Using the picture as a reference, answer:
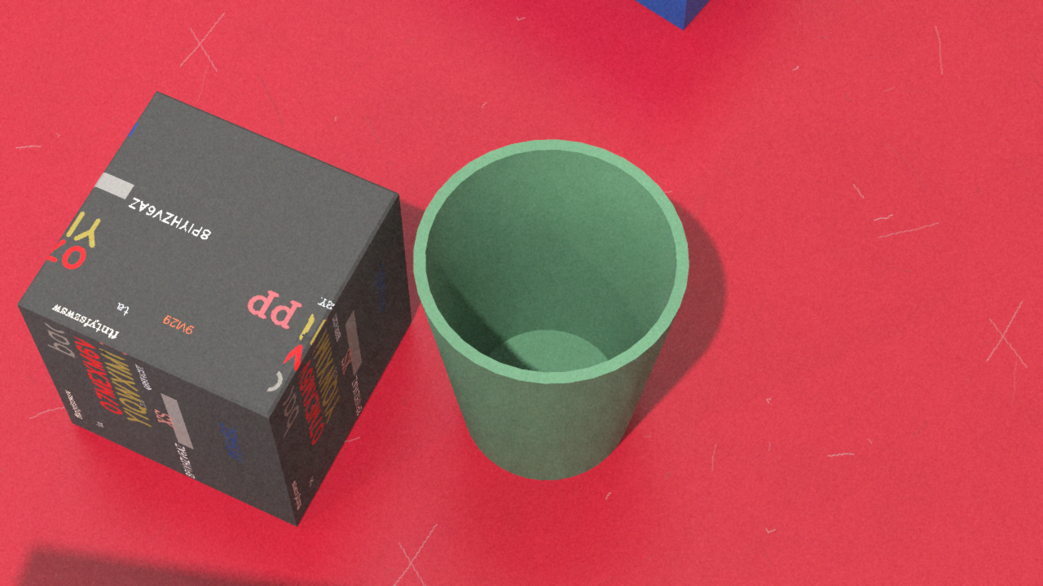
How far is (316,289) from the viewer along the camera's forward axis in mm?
540

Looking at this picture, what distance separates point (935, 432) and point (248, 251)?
0.201 m

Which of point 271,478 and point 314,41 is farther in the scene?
point 314,41

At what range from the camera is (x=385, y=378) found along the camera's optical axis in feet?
2.011

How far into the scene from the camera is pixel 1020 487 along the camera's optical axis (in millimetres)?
598

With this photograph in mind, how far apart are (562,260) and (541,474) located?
6.0 cm

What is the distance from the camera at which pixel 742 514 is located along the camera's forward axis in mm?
595

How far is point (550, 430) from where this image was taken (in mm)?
553

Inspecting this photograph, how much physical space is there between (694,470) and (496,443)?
6.0 centimetres

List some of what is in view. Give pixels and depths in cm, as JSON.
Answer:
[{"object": "cup", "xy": [549, 299], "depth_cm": 60.2}]

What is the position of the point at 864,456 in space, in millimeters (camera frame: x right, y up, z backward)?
(96, -46, -603)

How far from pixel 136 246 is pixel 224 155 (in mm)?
34

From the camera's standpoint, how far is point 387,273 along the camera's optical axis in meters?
0.574

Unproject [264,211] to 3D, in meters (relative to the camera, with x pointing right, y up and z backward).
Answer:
(-0.065, 0.021, -0.550)

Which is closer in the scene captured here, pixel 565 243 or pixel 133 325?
pixel 133 325

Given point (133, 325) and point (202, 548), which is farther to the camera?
point (202, 548)

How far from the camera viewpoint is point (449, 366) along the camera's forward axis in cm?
54.7

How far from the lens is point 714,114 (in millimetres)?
653
